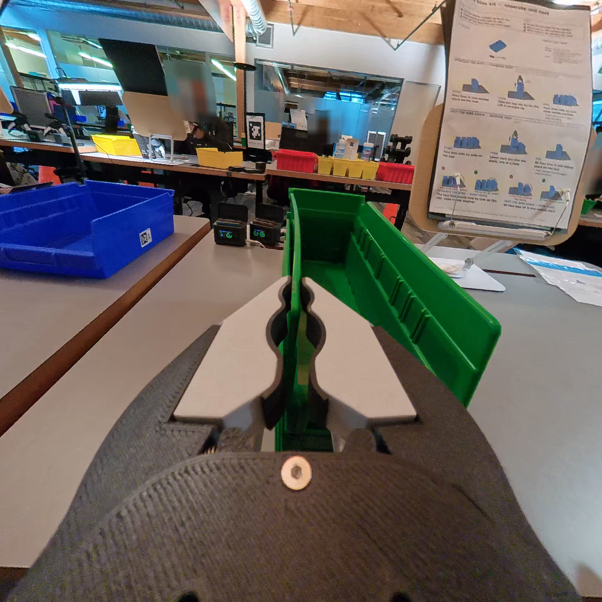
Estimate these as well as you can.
Query: What is the distance between the camera and the picture sheet at 511,114?
Result: 47cm
Query: What is the distance between the camera and the top bin at 384,286?
Result: 24cm
Query: What is the distance between the camera and the blue tray at 97,234?
Result: 40cm
Query: What is the distance between the camera and the spot at 168,141?
Result: 177cm
Query: What is the distance between the camera and the spot at 93,125?
Result: 395cm
Query: What is the distance between the camera and the spot at 33,360?
Result: 28cm
Query: Estimate how far from the lens the spot at 80,256 is.
Result: 40cm
Query: Checking: how far is the top bin at 384,286 from the blue tray at 97,234?
Result: 44cm
